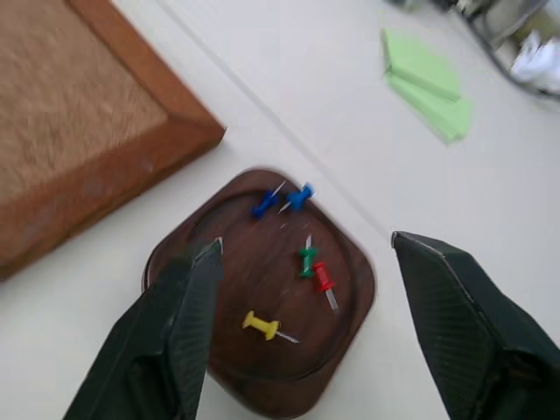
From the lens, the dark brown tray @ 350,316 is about 0.174 meters away.
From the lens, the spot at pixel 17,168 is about 0.130 meters away.
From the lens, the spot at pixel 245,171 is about 0.185 meters away.
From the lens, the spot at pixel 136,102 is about 0.162 meters away.
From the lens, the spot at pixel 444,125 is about 0.305 meters away.
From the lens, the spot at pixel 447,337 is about 0.071 meters away.
